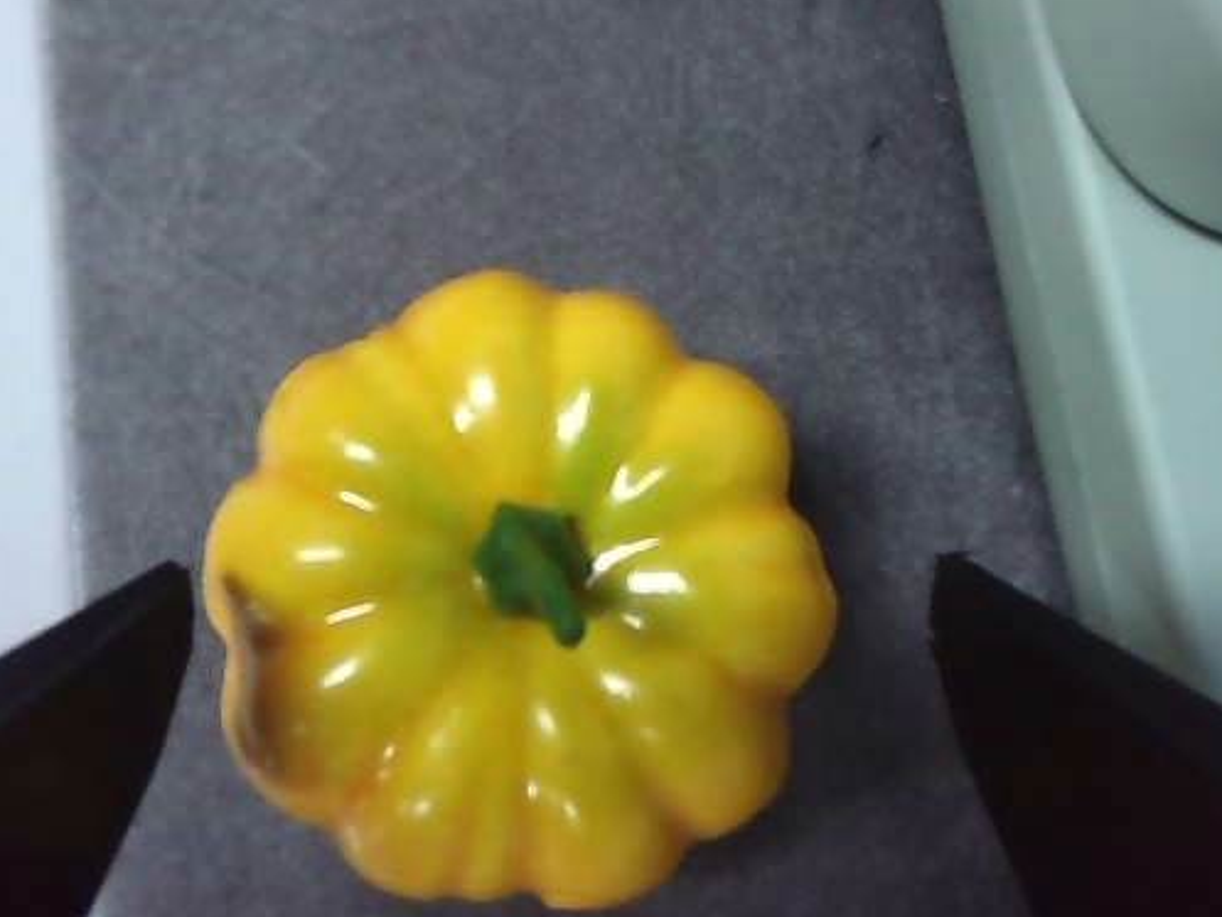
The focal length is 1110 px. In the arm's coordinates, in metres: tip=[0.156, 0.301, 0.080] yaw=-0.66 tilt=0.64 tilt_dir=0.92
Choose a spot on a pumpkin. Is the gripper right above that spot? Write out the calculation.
Pumpkin: pixel (522, 716)
Where the gripper would land: (569, 597)
Error right in the image: about -0.004 m
Error up in the image: about -0.012 m
Image right, in the arm's axes = (cos(yaw), sin(yaw)) = (cos(-0.66), sin(-0.66)) = (0.790, -0.613)
Image up, in the arm's axes = (-sin(yaw), cos(yaw)) = (0.613, 0.790)
Move = error right * image right + error up * image up = -0.004 * (0.790, -0.613) + (-0.012) * (0.613, 0.790) = (-0.011, -0.007) m
Target = tip + move = (0.156, 0.301) + (-0.011, -0.007) = (0.145, 0.294) m
Length of the move = sqrt((-0.011)^2 + (-0.007)^2) = 0.013 m
Lined up (within 0.02 m)? 0.013 < 0.02, so yes
